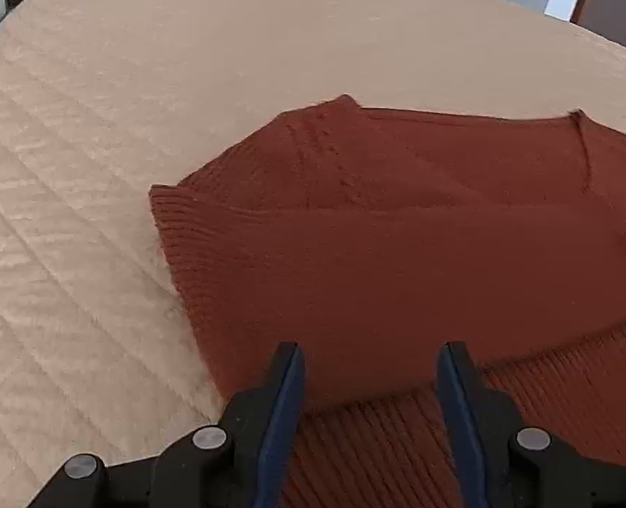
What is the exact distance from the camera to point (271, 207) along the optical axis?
21.0 cm

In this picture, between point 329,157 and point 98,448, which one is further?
point 329,157

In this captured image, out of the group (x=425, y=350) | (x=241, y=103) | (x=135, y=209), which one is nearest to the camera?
(x=425, y=350)

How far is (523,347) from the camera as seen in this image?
6.63 inches

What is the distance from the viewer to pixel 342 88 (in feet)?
1.033

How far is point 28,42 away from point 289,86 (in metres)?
0.281

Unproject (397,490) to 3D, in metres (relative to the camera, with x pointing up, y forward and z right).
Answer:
(-0.078, 0.129, 0.025)

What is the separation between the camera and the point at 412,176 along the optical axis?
0.765ft

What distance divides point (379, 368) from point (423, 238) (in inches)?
2.76

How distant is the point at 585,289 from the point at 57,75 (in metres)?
0.394

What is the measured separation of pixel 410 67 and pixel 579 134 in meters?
0.154

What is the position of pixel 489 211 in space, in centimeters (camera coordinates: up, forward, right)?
(2.2, 21.7, 9.1)

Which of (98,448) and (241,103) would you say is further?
(241,103)

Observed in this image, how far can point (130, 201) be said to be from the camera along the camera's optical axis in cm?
21.6

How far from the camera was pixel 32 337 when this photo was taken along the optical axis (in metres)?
0.160

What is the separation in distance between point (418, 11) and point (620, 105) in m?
0.263

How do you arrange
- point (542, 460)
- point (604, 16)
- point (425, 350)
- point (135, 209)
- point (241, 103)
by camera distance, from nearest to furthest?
point (542, 460) < point (425, 350) < point (135, 209) < point (241, 103) < point (604, 16)

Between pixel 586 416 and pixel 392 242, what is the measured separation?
0.375 ft

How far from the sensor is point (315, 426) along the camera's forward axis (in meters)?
0.141

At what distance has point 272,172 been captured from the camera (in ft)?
0.751

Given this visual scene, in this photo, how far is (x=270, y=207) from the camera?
8.28 inches

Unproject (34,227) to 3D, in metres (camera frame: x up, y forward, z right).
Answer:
(0.012, 0.197, -0.144)

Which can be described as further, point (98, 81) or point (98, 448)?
point (98, 81)
